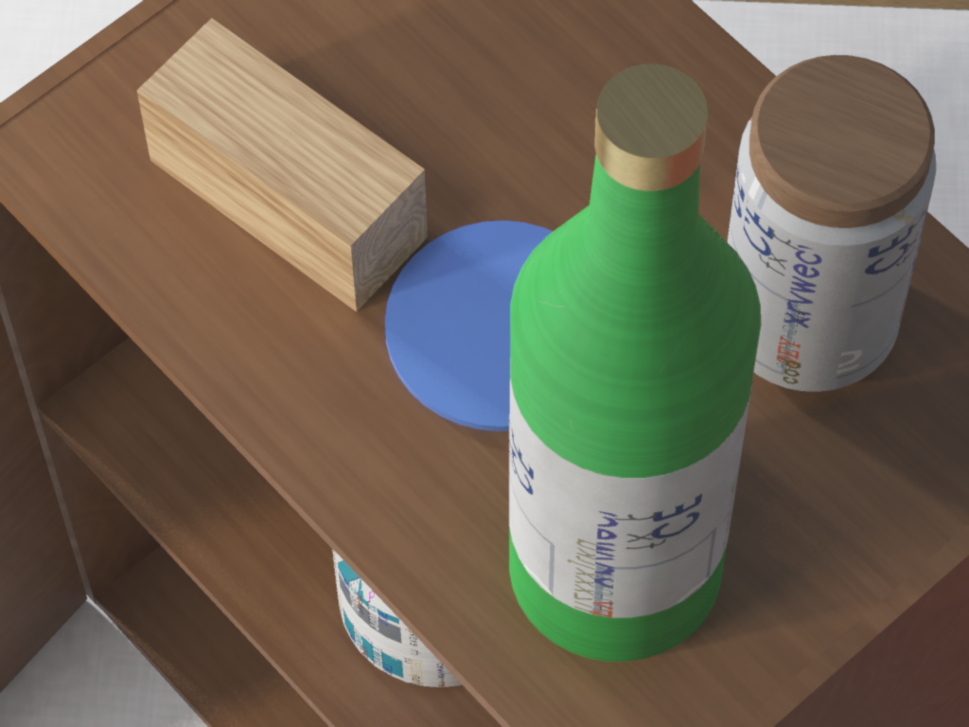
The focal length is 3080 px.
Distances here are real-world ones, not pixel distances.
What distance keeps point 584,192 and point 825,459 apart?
14.1 centimetres

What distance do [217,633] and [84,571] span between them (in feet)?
0.244

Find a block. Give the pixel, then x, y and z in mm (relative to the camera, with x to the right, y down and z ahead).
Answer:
(284, 164), at (-72, -72, 1117)

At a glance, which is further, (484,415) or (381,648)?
(381,648)

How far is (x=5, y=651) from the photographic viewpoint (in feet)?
4.969

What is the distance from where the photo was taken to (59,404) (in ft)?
4.489

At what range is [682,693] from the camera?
1074 mm

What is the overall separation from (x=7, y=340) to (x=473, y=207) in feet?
0.832

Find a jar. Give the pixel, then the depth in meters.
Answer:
(832,216), 1.015 meters

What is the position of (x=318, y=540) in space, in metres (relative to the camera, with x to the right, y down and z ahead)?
(-0.072, 0.077, 1.337)

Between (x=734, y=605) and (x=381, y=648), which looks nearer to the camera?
(x=734, y=605)

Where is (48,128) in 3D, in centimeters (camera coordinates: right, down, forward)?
(-16.7, -9.0, 118.2)

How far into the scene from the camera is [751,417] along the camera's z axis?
1.124 m

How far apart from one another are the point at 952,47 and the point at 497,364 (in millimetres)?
666

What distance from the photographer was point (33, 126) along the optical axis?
118.3 centimetres

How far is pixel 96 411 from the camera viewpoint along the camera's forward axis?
1.367 metres

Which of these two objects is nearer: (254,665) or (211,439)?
(211,439)

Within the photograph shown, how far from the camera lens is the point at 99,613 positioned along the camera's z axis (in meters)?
1.564

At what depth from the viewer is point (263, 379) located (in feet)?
3.714
